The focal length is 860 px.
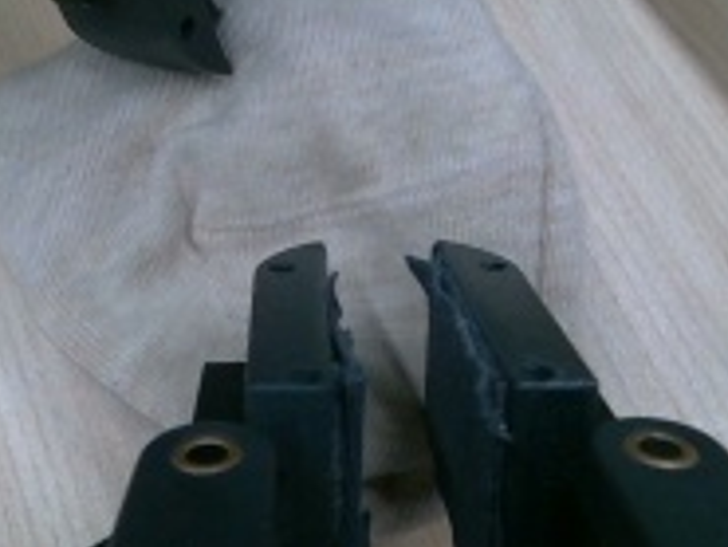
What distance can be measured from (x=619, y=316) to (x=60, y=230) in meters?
0.086

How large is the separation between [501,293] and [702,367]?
6.4 centimetres

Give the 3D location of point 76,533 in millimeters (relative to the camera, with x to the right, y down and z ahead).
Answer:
(-42, 38, 123)

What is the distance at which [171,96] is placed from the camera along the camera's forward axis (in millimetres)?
125

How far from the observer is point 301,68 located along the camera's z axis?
11.9 centimetres

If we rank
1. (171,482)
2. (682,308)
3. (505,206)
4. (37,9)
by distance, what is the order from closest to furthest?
(171,482), (505,206), (682,308), (37,9)

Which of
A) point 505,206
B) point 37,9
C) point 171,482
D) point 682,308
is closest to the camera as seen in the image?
point 171,482

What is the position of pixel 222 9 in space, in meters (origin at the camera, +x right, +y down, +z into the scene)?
(-0.023, -0.042, 0.134)

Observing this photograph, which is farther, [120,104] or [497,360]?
[120,104]

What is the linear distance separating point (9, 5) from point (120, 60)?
45mm

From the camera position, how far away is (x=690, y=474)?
0.208ft

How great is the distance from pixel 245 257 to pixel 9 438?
0.048 m

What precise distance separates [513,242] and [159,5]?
55mm

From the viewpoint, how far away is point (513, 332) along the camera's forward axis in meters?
0.077

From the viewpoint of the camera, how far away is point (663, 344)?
0.135m

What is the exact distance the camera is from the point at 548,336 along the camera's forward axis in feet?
0.249

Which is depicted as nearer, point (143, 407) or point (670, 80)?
point (143, 407)

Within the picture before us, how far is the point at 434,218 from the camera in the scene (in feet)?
0.365

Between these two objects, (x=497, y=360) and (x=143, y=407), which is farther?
(x=143, y=407)

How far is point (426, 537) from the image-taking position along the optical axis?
118 millimetres

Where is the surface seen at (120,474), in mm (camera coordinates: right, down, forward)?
(-36, 30, 125)

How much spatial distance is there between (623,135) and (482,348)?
0.281 ft

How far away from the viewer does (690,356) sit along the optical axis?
13.4 centimetres
